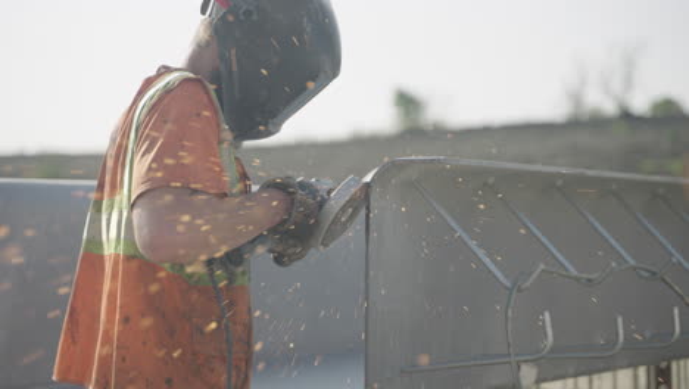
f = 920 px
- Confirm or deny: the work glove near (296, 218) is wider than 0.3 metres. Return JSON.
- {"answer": false}
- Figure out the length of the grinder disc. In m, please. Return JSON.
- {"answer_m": 0.16}
